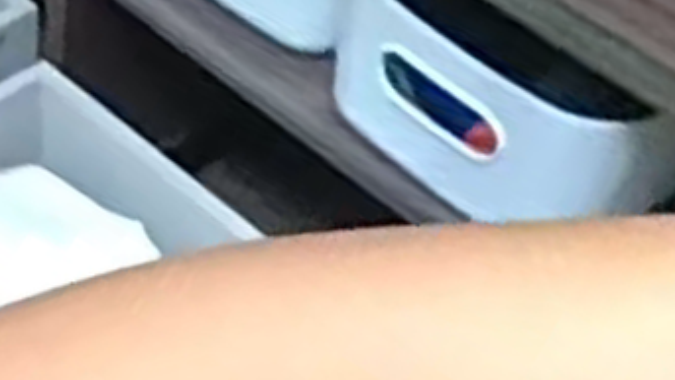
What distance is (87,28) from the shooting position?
3.592 ft

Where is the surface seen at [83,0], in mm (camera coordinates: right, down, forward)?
(-180, -135, 1082)

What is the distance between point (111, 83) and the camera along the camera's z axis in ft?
3.678

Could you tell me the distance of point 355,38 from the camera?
0.853 meters

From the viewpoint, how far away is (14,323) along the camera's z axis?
23.0 centimetres

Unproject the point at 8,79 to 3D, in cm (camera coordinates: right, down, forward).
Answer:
(-22.7, -7.7, 104.3)

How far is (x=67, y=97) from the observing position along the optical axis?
1058 mm

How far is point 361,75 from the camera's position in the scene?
864 mm

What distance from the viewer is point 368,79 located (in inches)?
34.05

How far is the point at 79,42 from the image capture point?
3.604 ft

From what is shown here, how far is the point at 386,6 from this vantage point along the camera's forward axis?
2.751ft

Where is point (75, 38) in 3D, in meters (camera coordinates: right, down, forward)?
(-0.189, -0.110, 1.097)
